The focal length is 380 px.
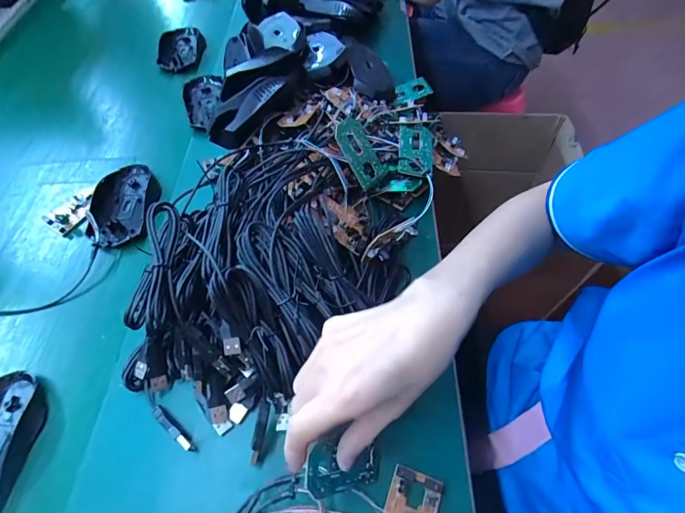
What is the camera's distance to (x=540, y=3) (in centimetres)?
72.9

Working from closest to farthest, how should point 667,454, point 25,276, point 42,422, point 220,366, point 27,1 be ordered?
point 667,454 < point 220,366 < point 42,422 < point 25,276 < point 27,1

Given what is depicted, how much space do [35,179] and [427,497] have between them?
557 millimetres

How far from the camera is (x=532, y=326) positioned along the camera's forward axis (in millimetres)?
488

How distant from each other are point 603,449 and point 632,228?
0.151 meters

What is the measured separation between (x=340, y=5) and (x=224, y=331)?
0.500 metres

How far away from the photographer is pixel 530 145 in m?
0.891

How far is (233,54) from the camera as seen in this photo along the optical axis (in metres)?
0.508

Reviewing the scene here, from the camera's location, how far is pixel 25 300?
38.3 cm

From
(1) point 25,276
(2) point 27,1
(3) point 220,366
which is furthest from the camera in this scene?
(2) point 27,1

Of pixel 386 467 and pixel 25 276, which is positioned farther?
pixel 25 276

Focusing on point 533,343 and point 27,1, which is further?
point 27,1

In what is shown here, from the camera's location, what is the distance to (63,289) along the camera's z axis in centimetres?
39.1

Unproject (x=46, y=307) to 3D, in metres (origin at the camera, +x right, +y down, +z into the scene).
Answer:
(-0.296, 0.051, 0.380)

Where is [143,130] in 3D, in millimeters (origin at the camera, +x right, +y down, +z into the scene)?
(-267, -169, 510)

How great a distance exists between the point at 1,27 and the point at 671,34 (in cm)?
145.3

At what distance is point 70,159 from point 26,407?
12.24 inches

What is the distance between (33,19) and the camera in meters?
0.696

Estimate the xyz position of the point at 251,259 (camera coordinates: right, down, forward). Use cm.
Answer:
(-7.1, 0.2, 29.6)

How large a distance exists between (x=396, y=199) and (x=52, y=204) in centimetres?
40.1

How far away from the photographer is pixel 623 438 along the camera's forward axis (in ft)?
0.780

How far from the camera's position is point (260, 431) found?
28.5cm

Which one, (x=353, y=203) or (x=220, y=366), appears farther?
(x=353, y=203)
